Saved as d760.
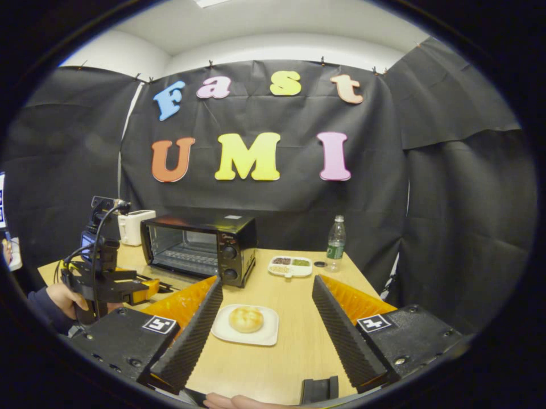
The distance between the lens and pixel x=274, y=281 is 0.535 meters.
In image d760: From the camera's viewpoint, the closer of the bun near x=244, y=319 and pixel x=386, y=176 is the bun near x=244, y=319.
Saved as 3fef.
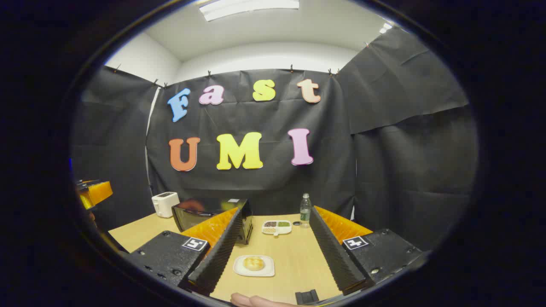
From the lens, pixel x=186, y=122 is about 0.959 meters away.
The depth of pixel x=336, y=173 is 0.966 meters.
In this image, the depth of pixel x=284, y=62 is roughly 1.137 meters.
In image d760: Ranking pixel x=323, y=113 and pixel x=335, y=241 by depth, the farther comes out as pixel x=323, y=113.
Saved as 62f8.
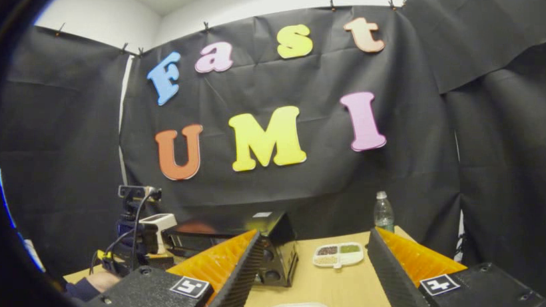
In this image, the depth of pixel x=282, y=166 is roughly 0.972 meters.
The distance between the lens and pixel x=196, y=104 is 1.079 meters.
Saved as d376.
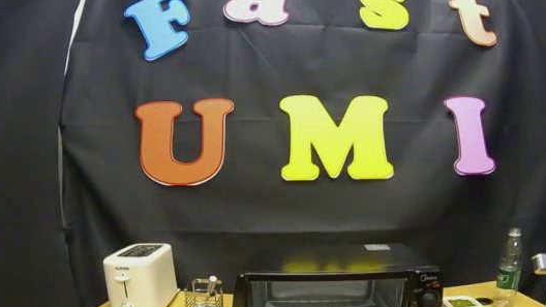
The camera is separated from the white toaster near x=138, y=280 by 0.578 meters.
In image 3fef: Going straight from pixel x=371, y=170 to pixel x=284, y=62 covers 1.419 meters.
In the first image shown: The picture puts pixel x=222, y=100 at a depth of 0.918 meters.
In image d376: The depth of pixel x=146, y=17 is 0.999 meters.
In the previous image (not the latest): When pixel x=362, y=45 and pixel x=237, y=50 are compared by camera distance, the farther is pixel x=237, y=50.
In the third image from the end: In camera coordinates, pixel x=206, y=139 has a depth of 0.979 meters.
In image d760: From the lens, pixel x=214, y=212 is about 0.961 meters away.
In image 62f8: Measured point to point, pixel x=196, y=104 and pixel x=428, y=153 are 1.197 meters apart.
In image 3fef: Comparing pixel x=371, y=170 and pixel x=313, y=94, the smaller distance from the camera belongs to pixel x=371, y=170.
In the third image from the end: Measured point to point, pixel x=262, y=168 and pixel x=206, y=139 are 0.513 meters apart.
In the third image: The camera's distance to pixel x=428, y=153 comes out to 0.784 meters.
